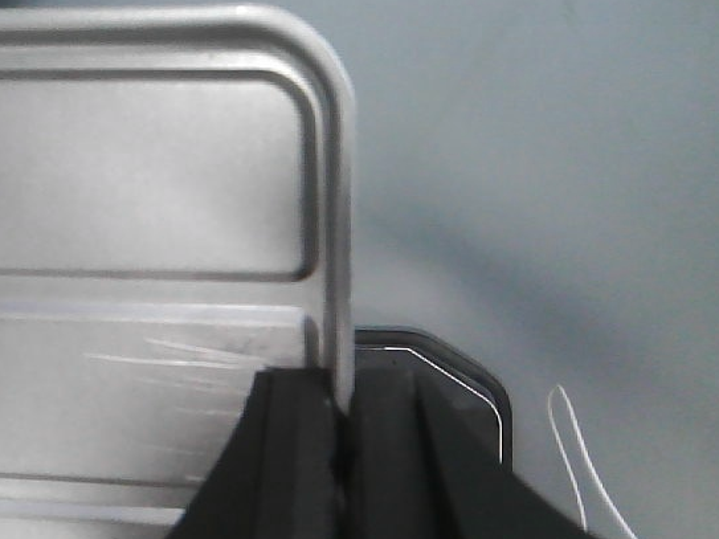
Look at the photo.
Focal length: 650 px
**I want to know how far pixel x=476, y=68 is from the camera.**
93.7 cm

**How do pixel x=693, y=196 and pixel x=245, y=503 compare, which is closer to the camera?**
pixel x=245, y=503

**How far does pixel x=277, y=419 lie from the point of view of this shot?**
9.3 cm

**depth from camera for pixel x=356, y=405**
10.2 cm

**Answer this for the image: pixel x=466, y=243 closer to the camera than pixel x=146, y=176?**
no

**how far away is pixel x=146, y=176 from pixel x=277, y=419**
4.9 cm

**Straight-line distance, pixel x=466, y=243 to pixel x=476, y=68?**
25.9 cm

